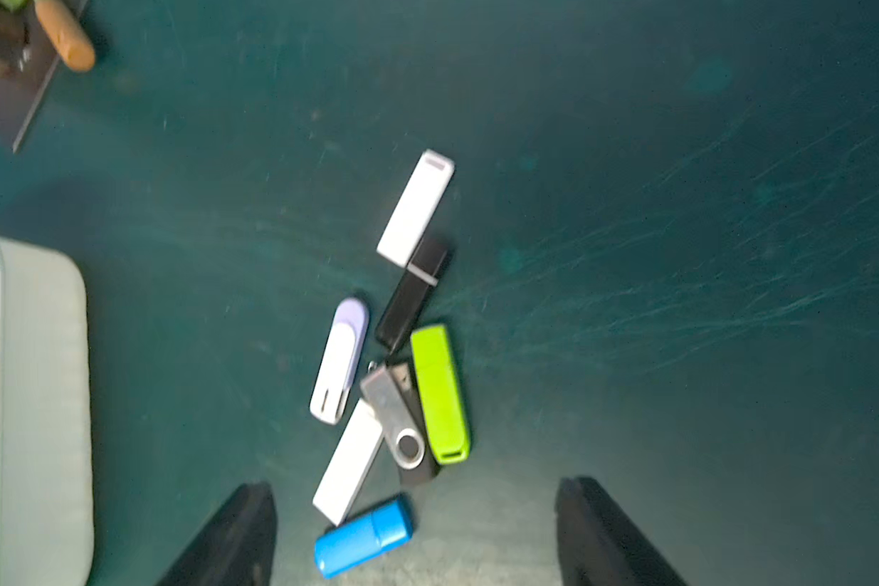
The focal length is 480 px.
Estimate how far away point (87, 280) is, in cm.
35.8
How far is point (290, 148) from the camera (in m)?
0.31
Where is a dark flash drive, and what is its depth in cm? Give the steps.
Position in the image: (428, 258)
Edge pixels: (384, 346), (439, 240)
Size in pixels = sqrt((439 - 384)**2 + (346 - 240)**2) = 119 px
True size ~ 5.9 cm
Distance = focal length * true size / size in pixels = 480 * 5.9 / 119 = 23.8 cm
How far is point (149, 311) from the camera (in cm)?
32.8
